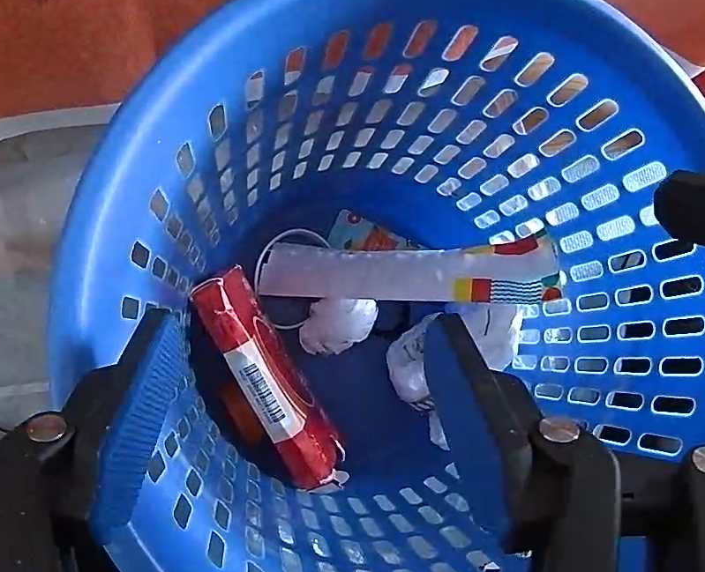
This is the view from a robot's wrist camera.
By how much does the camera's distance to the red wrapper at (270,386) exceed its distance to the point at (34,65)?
about 109mm
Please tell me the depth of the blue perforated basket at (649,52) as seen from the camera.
about 166mm
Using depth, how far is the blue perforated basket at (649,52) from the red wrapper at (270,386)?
about 239mm
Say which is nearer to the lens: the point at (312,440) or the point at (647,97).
the point at (647,97)
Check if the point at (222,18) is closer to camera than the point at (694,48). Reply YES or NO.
YES
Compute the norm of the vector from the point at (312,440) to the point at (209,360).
about 74mm
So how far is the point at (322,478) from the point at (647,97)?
about 254mm
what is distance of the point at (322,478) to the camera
about 302mm
